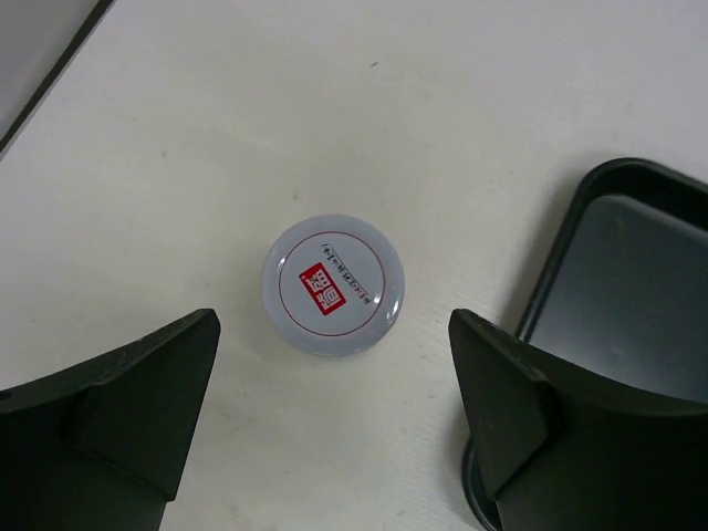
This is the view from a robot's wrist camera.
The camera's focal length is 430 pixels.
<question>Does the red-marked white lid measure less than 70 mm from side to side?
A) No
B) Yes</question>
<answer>B</answer>
